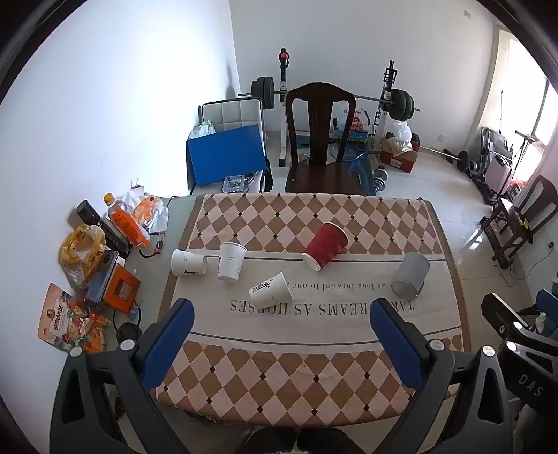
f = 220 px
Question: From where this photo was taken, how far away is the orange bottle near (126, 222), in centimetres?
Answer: Its depth is about 52 centimetres.

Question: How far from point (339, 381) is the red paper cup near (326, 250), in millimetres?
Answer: I get 324 millimetres.

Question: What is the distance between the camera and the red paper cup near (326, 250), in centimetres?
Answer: I'd estimate 53 centimetres.

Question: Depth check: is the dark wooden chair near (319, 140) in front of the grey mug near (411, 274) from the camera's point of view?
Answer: no

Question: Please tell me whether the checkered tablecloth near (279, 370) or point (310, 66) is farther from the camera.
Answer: Point (310, 66), I'd say.

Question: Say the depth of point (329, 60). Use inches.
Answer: Depth: 60 inches.

